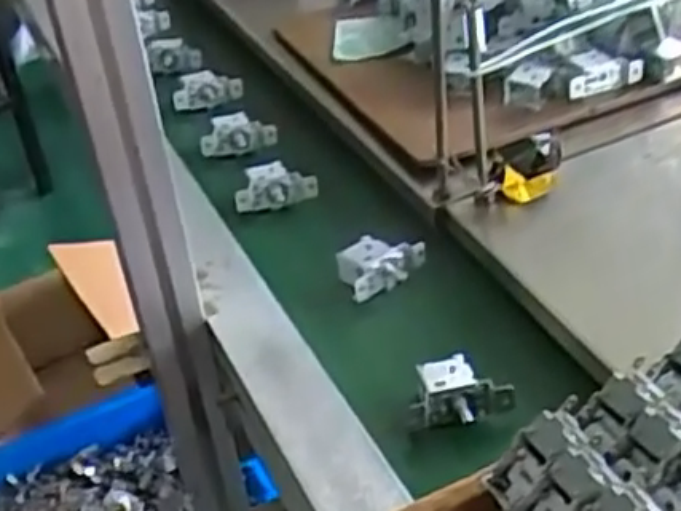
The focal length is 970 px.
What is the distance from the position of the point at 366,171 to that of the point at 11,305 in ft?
3.105

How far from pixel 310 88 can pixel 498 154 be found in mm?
199

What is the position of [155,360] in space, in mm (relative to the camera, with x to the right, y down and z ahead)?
(-127, 72, 677)

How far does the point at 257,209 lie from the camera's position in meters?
0.793

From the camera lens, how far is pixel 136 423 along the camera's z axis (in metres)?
1.303

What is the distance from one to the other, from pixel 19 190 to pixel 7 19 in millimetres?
423

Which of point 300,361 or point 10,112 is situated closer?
point 300,361

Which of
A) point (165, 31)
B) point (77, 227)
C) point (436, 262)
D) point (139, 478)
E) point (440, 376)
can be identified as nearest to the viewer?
point (440, 376)

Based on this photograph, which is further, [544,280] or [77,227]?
[77,227]

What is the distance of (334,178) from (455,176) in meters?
0.109

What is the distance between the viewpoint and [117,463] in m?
1.279

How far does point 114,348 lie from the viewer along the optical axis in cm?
66.9

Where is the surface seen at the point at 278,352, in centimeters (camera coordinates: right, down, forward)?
(-4.1, 6.4, 64.7)

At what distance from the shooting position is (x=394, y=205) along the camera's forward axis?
0.753 m

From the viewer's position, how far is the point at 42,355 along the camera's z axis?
1.451 meters

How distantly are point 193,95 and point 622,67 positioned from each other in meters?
0.409

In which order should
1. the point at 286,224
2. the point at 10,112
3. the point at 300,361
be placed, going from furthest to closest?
the point at 10,112 > the point at 286,224 > the point at 300,361

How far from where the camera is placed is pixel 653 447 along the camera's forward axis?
0.429 metres

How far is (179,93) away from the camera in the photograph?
0.964 metres

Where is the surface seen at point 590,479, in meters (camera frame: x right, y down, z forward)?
(0.106, 0.095, 0.408)

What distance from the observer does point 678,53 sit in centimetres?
84.1

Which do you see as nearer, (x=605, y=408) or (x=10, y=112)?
(x=605, y=408)

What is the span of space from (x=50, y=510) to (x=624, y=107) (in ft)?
2.673
